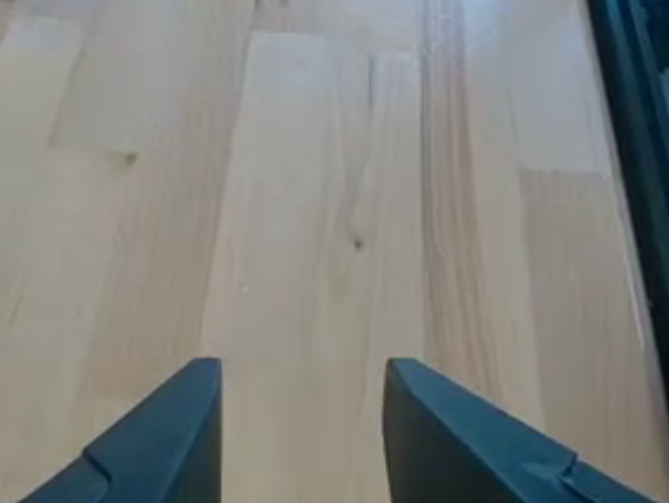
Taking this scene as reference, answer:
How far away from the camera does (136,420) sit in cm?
8.1

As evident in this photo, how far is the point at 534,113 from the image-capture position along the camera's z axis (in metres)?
0.415

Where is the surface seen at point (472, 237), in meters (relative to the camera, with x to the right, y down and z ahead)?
(0.062, -0.006, 0.366)

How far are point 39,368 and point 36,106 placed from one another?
155mm

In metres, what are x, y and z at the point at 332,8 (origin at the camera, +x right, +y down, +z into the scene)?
(-0.003, -0.141, 0.452)

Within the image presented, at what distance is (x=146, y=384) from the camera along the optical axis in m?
0.310

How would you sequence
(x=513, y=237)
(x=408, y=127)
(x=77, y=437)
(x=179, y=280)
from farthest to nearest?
(x=408, y=127), (x=513, y=237), (x=179, y=280), (x=77, y=437)

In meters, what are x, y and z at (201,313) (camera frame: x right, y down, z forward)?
(-0.058, 0.027, 0.330)

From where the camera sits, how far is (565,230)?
1.221 feet

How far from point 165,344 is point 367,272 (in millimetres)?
95

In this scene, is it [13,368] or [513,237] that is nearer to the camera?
[13,368]

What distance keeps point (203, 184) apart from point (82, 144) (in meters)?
0.068

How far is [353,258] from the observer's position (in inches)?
13.90

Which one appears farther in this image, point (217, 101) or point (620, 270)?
point (217, 101)

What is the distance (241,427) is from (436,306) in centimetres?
10.1

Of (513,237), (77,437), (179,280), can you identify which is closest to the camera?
(77,437)

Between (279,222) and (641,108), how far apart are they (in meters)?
0.198

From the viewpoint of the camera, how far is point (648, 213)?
0.377 m

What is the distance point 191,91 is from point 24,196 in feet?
0.345

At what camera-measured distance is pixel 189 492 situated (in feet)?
0.235

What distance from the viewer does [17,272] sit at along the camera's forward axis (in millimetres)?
334

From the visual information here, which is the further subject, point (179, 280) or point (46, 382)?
point (179, 280)

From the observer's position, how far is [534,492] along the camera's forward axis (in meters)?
0.070
